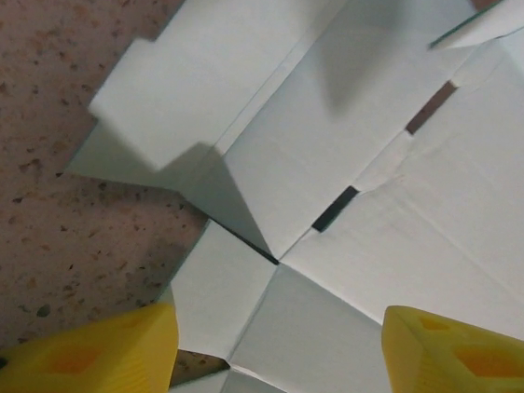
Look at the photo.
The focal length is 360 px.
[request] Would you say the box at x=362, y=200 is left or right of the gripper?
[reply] right
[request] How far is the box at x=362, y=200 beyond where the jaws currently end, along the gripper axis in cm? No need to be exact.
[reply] 5
